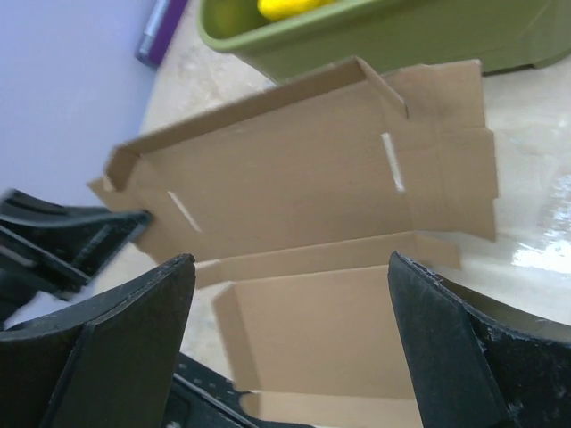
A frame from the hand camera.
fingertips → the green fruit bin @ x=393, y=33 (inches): 9.6
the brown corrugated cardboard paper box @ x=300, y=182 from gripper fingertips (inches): 5.4
